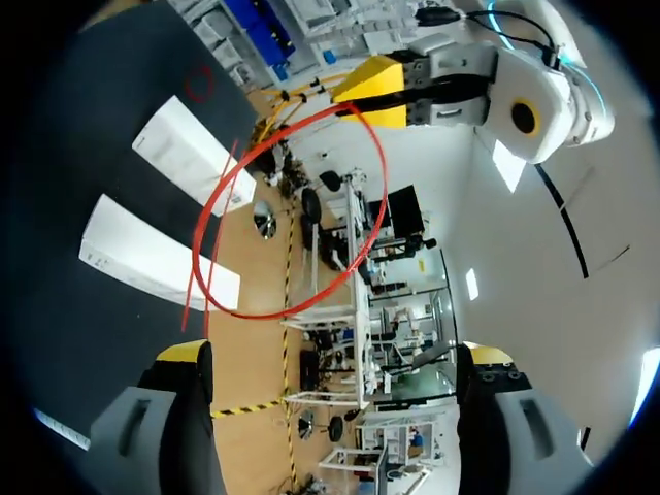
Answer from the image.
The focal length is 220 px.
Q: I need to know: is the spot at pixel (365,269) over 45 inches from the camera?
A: Yes
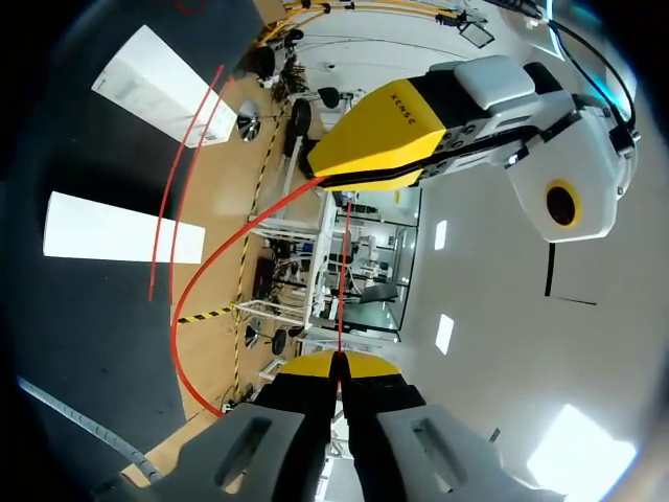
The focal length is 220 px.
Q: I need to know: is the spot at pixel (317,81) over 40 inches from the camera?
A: Yes
